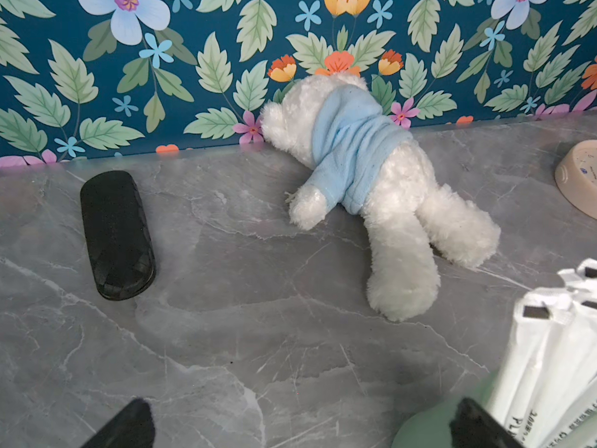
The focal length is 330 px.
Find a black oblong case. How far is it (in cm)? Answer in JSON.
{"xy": [113, 217], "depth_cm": 37.0}
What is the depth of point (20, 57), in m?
0.369
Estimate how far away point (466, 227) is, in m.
0.379
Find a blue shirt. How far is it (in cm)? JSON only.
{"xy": [355, 135], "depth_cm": 36.7}
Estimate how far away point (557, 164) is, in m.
0.536
